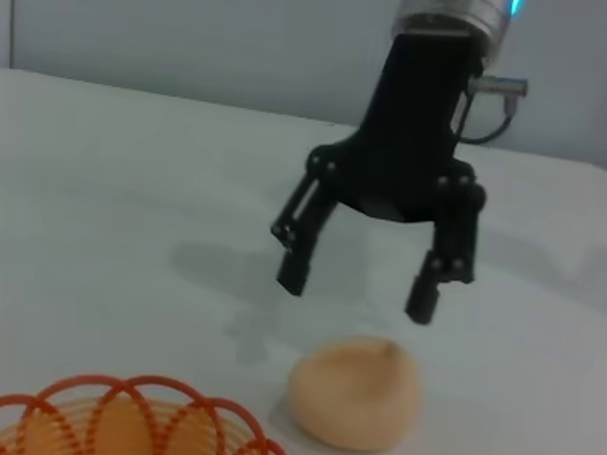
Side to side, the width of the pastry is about 63 mm.
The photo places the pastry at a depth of 455 mm.
